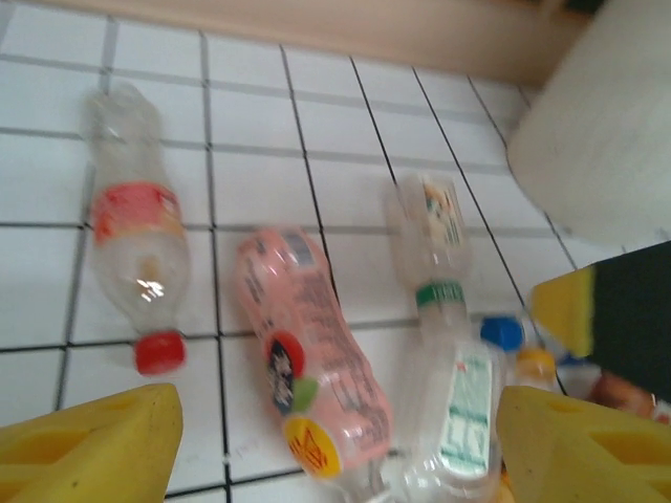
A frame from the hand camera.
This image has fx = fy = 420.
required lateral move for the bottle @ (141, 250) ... left
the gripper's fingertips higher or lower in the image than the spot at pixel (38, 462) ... higher
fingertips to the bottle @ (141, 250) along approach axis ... 17 cm
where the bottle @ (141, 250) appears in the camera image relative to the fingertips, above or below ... above
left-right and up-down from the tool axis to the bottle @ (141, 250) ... 13 cm to the left; 5 cm down
